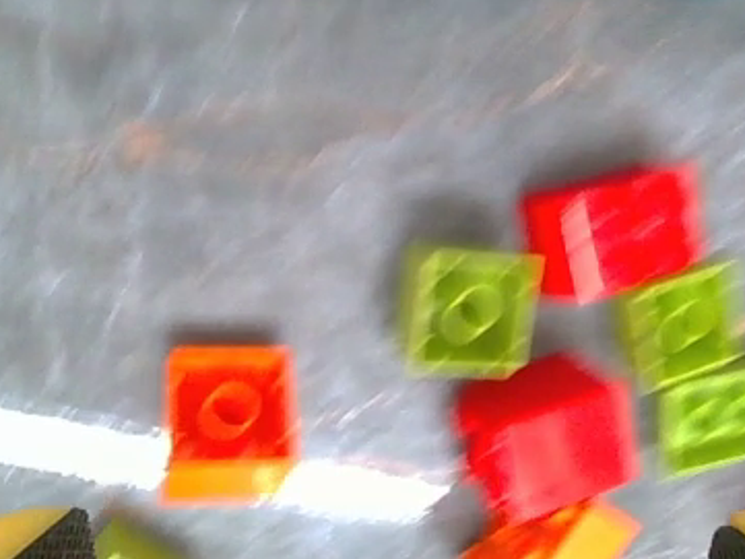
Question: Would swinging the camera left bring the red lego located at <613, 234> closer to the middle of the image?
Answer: No

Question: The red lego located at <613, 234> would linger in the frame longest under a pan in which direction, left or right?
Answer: Right

